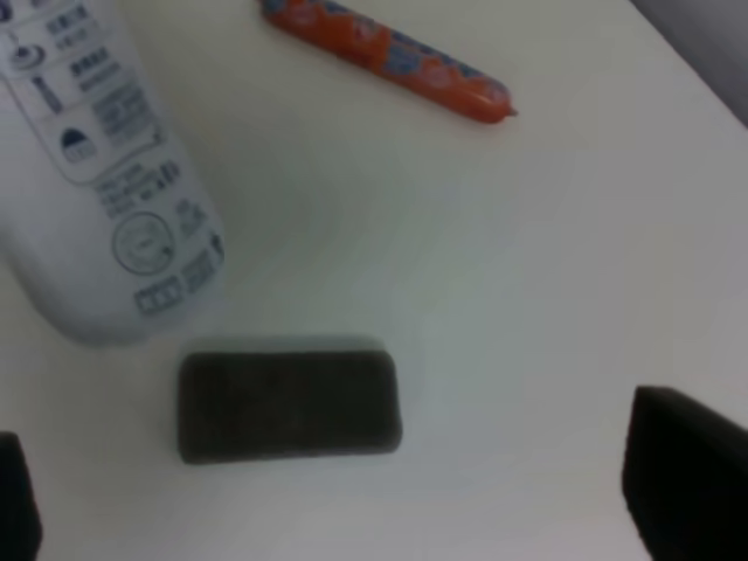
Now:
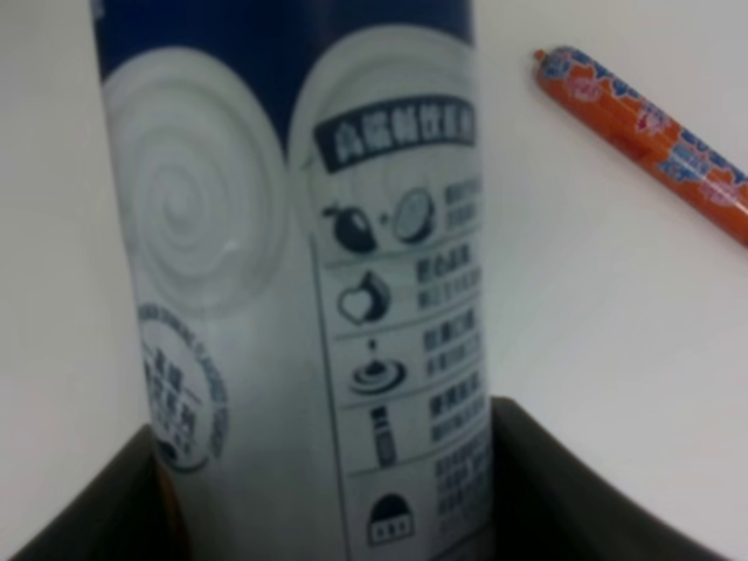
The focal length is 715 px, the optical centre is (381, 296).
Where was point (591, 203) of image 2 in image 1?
[347, 116]
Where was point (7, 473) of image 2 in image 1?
out of view
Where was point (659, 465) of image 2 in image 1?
[454, 310]
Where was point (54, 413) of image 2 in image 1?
out of view
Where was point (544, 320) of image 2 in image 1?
[333, 221]
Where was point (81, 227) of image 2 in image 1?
out of view
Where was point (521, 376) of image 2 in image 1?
[326, 271]
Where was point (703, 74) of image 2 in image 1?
out of view
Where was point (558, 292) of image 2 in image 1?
[339, 195]
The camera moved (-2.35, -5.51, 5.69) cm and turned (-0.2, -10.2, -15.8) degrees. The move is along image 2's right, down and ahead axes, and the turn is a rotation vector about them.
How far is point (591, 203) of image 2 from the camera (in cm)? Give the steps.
Match in image 1: (347, 116)
Lens distortion: small
Corrected for the turn = (347, 116) rotated by (0.2, 10.2, 15.8) degrees = (525, 126)
Disparity in y = 126 - 203 = -77 px
Pixels from centre = 126 - 296 = -170 px
Depth = (focal length · move down - pixels from centre · move ahead) / disparity = (715 · (-5.51) - (-170) · 5.69) / (-77) = (-3939.65 - (-967.3)) / (-77) = -2972.35 / (-77) = 38.6 cm
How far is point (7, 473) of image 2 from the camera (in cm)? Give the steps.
Match in image 1: out of view, so can't triangulate
Depth by eye ≈ 31.1 cm
